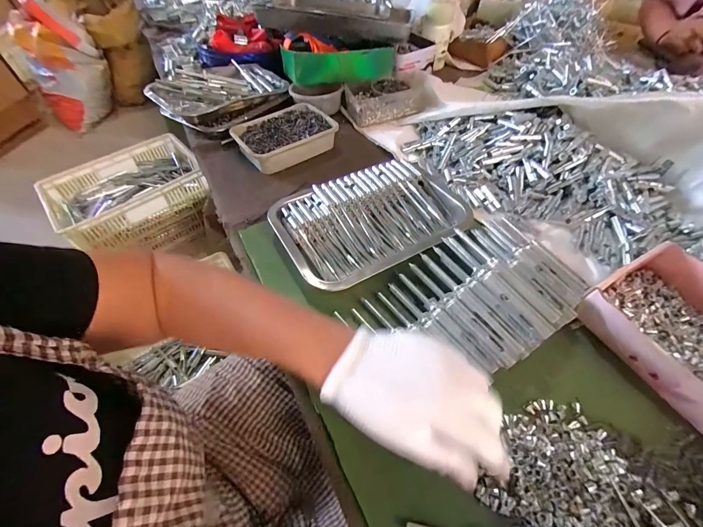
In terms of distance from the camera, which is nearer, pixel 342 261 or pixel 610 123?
pixel 342 261

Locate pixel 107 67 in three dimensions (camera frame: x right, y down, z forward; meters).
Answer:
(-1.265, -1.017, 1.637)

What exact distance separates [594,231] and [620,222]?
4.0 cm

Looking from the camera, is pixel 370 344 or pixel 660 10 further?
pixel 660 10

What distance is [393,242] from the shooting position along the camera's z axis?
46.0 cm

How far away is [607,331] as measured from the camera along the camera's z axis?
0.345 metres

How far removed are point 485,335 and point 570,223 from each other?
0.856 ft

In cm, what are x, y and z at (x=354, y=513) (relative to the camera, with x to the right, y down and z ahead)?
(0.3, 22.3, 28.1)

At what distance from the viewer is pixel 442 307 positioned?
350mm

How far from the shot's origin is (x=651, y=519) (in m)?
0.261

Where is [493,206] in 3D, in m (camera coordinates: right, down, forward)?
(0.221, -0.089, 0.494)

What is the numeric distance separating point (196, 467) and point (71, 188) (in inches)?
47.68

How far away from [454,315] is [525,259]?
120 millimetres

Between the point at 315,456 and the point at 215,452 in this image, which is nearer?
the point at 215,452

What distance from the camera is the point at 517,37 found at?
2.623 feet

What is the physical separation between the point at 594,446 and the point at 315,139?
0.564m

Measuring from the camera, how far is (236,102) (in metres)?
0.636

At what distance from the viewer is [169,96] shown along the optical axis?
2.054ft

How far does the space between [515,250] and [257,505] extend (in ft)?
1.509

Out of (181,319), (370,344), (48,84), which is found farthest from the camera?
(48,84)

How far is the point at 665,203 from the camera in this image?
1.604 feet

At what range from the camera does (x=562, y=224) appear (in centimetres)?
46.3

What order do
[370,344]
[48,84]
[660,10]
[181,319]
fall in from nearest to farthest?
[370,344]
[181,319]
[660,10]
[48,84]
